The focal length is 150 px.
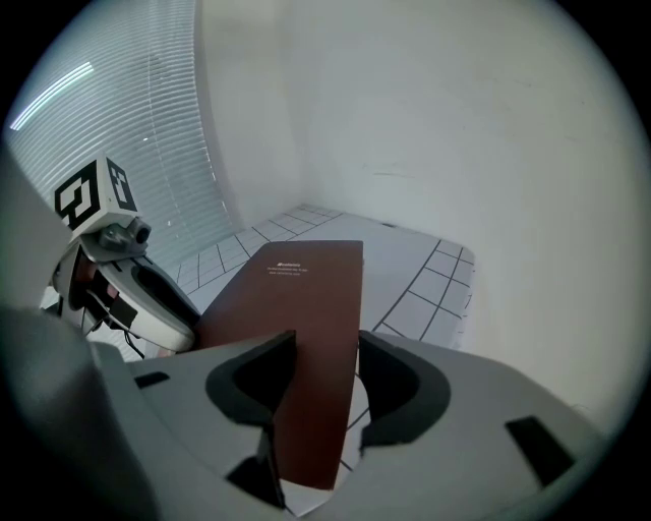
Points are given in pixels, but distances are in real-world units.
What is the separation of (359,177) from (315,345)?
411 mm

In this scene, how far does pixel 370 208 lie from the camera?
406 mm

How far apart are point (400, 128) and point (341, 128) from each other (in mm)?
168

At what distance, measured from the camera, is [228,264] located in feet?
1.116

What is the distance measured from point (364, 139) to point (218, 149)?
43.0cm

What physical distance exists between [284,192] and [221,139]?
28.9 cm

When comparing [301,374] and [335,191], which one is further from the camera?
[335,191]

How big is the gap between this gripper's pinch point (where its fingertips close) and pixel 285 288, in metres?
0.051

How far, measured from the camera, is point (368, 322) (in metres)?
0.183

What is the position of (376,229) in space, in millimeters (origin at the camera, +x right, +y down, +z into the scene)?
(126, -73, 368)

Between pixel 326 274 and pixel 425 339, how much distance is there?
0.463ft

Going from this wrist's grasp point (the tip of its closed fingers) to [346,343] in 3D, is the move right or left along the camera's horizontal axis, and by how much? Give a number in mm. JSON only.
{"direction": "right", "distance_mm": 21}

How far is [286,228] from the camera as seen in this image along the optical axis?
17.89 inches

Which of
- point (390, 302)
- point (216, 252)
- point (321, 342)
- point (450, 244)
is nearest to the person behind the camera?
point (321, 342)

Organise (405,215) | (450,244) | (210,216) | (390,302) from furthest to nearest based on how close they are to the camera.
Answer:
(210,216) > (405,215) > (450,244) > (390,302)

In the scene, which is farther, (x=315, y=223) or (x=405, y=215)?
(x=315, y=223)

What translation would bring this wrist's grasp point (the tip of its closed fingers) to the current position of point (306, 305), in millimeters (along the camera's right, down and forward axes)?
(-9, -14, 16)

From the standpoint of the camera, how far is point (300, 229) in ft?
1.419

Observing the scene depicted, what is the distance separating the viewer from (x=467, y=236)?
248 millimetres

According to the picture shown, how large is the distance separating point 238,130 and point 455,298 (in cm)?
68.8

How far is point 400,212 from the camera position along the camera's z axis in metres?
0.347

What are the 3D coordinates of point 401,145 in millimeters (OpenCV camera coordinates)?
(160, -242, 264)

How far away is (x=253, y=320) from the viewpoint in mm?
119

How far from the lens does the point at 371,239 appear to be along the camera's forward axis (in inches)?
13.21

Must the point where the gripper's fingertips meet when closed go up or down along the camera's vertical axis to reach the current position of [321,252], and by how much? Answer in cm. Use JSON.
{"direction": "up", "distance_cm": 5.9}

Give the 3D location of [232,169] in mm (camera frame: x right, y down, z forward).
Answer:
(-301, -287, 408)
